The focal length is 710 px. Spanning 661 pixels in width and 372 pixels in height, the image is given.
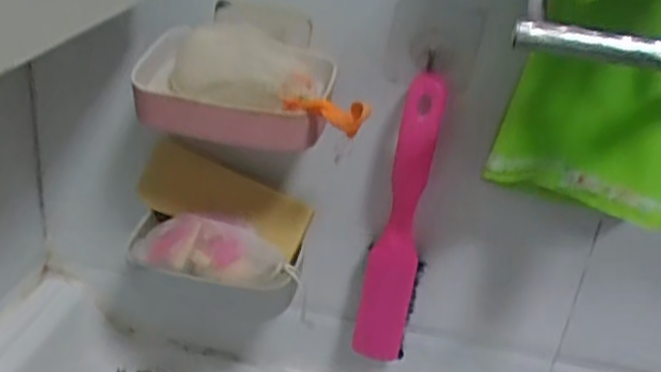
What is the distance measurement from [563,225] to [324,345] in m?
0.230

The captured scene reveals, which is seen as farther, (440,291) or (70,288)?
(70,288)

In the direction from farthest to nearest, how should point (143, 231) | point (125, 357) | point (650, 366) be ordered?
point (125, 357) > point (650, 366) > point (143, 231)

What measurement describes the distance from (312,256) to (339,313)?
0.067m

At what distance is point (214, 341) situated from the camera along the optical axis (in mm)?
635

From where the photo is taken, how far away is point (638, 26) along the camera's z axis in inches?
16.46

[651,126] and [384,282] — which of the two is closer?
[651,126]

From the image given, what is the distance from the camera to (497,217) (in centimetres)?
54.2

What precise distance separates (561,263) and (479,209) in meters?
0.080

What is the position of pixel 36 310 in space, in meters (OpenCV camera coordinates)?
(-0.252, 0.107, 0.612)

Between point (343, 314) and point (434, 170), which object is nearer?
point (434, 170)

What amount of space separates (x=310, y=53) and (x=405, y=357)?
28.1cm

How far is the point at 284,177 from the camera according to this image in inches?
20.34

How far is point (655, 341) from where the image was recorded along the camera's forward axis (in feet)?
1.865

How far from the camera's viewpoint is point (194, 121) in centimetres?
44.8

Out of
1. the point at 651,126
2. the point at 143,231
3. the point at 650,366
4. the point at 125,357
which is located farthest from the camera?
the point at 125,357

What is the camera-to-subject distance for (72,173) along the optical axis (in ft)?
1.940

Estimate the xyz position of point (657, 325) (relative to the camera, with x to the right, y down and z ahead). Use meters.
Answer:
(0.256, 0.110, 0.559)

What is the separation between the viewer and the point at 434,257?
1.837 ft

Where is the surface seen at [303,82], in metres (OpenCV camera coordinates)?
(-0.016, -0.063, 0.434)

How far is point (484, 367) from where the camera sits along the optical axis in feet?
1.996

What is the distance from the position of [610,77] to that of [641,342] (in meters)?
0.254

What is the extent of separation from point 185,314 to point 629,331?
14.65 inches
